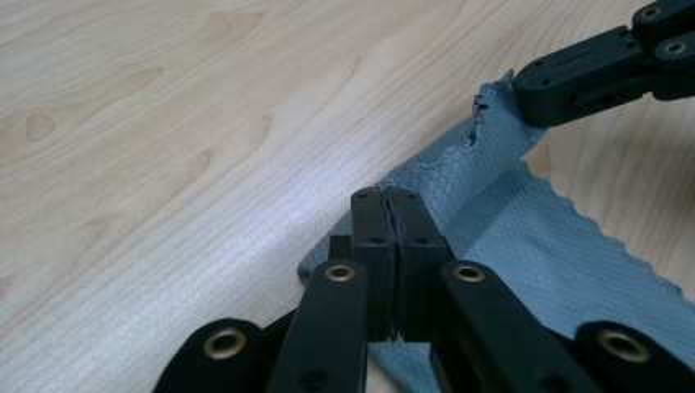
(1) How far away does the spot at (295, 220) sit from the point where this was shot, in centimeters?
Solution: Around 14.9 cm.
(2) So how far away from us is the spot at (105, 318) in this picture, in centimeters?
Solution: I'd say 12.3 cm.
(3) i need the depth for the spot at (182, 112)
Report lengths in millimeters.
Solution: About 168 mm from the camera.
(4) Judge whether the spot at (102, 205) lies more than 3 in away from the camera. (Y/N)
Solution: Y
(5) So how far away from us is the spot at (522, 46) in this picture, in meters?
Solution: Maybe 0.223 m.
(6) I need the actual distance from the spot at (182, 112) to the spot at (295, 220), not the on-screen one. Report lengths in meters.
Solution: Roughly 0.078 m.
